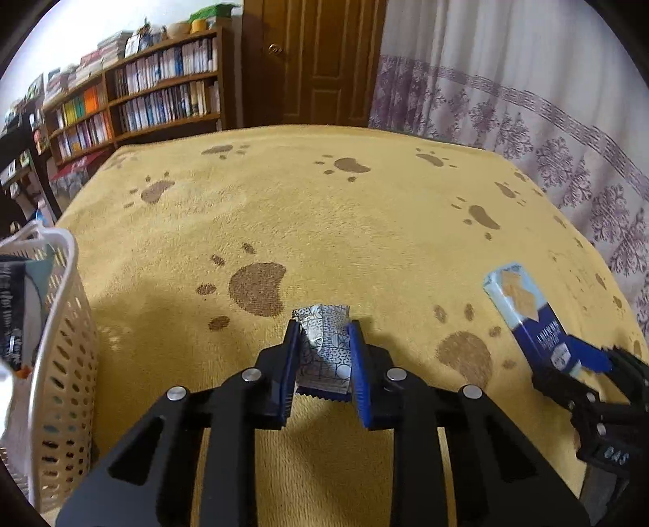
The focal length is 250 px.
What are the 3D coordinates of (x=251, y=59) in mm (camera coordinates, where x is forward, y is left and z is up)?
(1052, 415, 1212)

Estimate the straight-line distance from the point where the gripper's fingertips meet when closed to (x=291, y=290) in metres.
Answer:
0.038

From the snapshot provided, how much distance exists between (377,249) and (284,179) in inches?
4.87

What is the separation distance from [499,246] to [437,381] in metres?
0.166

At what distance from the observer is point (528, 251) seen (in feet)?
0.682

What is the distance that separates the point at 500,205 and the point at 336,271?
0.867 feet

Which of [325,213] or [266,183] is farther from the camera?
[266,183]

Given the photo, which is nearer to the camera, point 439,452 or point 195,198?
point 439,452

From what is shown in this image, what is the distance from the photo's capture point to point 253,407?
64mm

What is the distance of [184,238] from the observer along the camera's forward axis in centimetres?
17.6

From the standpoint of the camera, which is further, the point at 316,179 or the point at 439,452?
the point at 316,179

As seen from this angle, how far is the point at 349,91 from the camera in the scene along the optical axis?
4.115 feet

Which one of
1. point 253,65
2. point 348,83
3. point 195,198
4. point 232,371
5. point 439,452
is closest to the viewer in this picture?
point 439,452

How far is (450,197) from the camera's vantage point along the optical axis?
258 millimetres

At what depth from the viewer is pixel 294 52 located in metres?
1.048

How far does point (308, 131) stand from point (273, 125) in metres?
1.286

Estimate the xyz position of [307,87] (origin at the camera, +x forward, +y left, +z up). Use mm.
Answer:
(1229, 91, 1075)

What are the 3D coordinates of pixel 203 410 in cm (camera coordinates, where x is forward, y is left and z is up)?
(6.1, 3.7, -4.5)

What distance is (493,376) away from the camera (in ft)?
0.396

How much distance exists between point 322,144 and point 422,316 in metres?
0.267

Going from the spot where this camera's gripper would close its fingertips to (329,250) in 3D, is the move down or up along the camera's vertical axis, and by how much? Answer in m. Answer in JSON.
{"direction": "up", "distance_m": 0.046}

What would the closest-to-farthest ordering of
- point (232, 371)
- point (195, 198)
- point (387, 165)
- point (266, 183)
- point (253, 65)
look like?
point (232, 371)
point (195, 198)
point (266, 183)
point (387, 165)
point (253, 65)

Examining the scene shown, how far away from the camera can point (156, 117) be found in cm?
107.7

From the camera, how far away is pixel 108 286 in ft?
0.446

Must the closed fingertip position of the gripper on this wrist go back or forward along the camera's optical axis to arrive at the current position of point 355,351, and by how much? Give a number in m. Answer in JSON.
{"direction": "back", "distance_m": 0.038}

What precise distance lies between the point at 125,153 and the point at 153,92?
4.229 feet

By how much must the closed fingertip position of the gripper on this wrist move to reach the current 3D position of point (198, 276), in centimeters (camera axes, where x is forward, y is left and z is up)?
(2.4, 8.3, 2.7)
